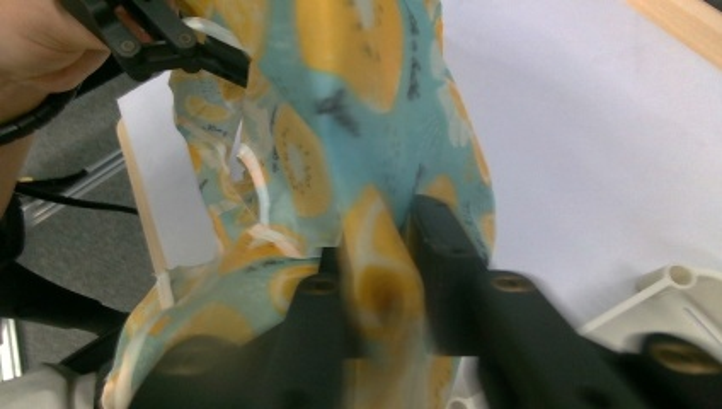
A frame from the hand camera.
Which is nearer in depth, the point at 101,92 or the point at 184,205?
point at 184,205
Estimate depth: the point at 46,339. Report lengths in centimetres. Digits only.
109
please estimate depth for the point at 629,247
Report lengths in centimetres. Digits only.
27
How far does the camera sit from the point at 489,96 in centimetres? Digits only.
34
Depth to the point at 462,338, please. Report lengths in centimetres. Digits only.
8
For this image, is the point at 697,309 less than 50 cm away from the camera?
yes
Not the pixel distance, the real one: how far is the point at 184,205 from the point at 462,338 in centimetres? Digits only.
35
